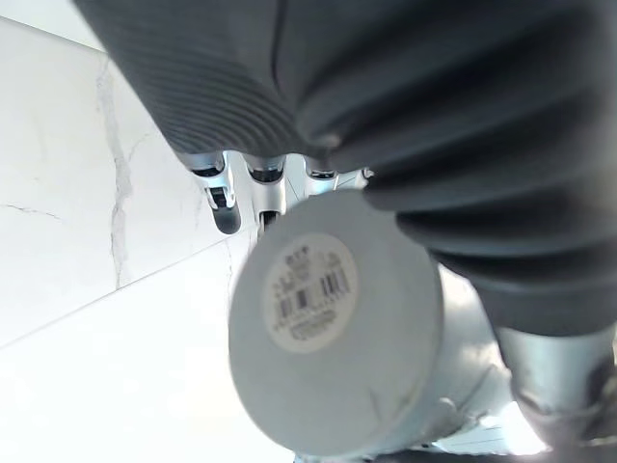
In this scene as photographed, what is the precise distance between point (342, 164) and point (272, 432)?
0.080 m

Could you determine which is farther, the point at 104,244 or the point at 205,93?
the point at 104,244

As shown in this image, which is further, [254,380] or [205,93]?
[254,380]

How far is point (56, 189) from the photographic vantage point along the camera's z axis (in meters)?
0.528

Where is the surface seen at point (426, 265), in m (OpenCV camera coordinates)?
(0.029, 0.007, 0.077)

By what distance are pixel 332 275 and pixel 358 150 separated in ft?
0.135

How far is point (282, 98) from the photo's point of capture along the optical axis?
6.6 centimetres

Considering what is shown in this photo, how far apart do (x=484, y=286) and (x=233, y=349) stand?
8.3 centimetres

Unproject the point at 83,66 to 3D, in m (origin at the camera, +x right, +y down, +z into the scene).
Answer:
(-0.487, -0.361, 0.607)

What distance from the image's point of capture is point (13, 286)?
17.64 inches

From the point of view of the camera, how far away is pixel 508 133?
0.050 meters

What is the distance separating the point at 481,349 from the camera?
89 millimetres

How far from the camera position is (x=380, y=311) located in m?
0.079

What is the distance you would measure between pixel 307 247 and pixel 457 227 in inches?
1.95

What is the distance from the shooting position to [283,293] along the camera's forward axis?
0.098 meters

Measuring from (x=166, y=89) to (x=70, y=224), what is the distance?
62.4cm

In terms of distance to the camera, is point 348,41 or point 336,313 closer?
point 348,41

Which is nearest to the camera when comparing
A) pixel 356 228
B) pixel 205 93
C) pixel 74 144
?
pixel 205 93

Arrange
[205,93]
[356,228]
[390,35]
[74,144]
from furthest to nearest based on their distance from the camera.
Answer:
[74,144] > [356,228] > [205,93] > [390,35]

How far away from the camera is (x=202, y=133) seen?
0.284ft

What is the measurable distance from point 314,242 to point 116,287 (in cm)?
62.6

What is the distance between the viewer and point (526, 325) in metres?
0.068

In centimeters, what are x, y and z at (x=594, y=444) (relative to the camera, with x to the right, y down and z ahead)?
(7.8, 5.8, 8.1)
